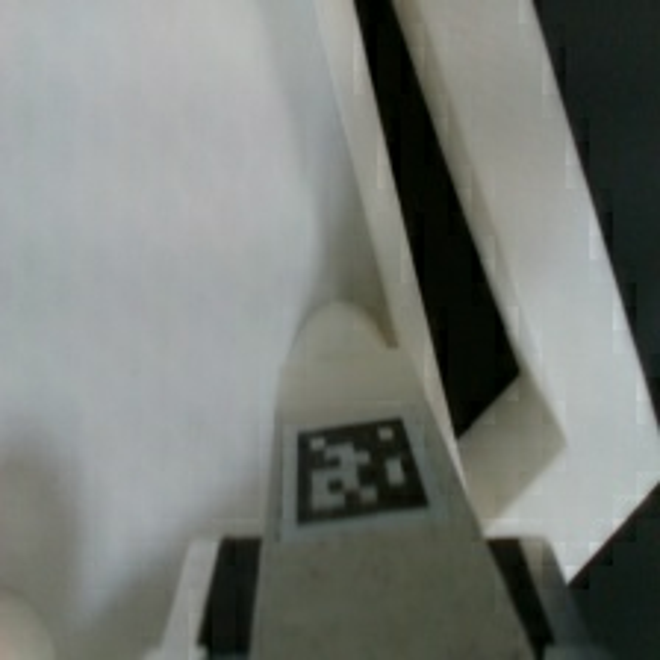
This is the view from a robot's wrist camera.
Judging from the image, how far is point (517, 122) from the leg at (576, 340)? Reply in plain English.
Looks like 3.3 centimeters.
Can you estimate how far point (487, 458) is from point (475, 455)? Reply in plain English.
0.3 centimeters or so.
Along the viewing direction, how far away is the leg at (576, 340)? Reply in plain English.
That's 11.1 centimeters.
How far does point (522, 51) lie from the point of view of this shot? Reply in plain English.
10.0 centimeters from the camera.
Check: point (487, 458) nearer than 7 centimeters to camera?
No
